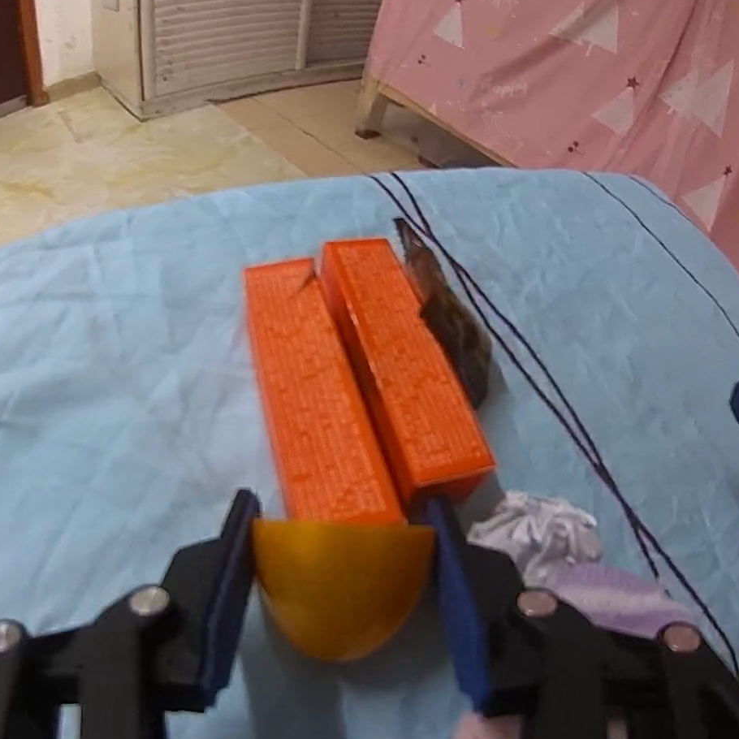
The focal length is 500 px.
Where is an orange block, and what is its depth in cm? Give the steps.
Pixel: (326, 451)
Opposite edges: (265, 415), (356, 384)
Size in the image = sqrt((356 - 265)^2 + (415 - 384)^2) = 96 px
True size ≈ 2.4 cm
Distance = focal length * true size / size in the image = 500 * 2.4 / 96 = 12.5 cm
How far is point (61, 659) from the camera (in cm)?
6.5
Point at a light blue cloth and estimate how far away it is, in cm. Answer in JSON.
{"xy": [110, 396], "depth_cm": 14.4}
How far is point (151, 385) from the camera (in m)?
0.148
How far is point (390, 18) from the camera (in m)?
1.367
